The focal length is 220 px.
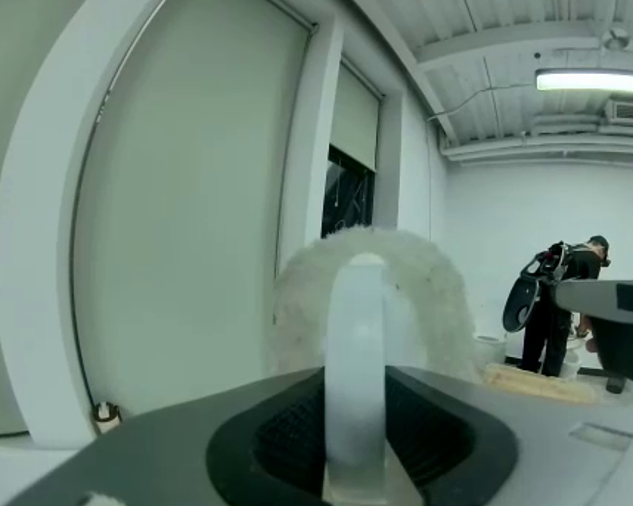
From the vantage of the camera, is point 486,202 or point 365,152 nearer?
point 365,152

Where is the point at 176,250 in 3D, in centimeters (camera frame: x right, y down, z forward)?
(-50.2, -1.4, 76.6)

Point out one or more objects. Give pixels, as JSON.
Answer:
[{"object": "pale clear handle", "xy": [354, 375]}, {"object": "duster", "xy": [436, 295]}]

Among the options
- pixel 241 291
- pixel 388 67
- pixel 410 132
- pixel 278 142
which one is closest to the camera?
pixel 241 291

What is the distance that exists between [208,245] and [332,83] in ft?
3.306

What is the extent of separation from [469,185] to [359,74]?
1.964m

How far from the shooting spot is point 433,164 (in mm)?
2169

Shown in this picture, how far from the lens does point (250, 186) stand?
968mm

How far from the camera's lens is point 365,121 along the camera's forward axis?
1.611m

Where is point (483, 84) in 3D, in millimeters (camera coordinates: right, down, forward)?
(1555, -1739, 1536)

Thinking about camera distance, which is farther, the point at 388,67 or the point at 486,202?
the point at 486,202

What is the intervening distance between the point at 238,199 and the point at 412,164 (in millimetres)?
1520

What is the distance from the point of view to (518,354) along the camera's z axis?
1786 millimetres

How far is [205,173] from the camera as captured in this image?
832 millimetres

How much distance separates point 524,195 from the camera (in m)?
1.936

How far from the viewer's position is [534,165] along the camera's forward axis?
6.066 ft

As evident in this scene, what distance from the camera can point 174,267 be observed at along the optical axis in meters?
0.762

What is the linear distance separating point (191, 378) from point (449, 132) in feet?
10.292
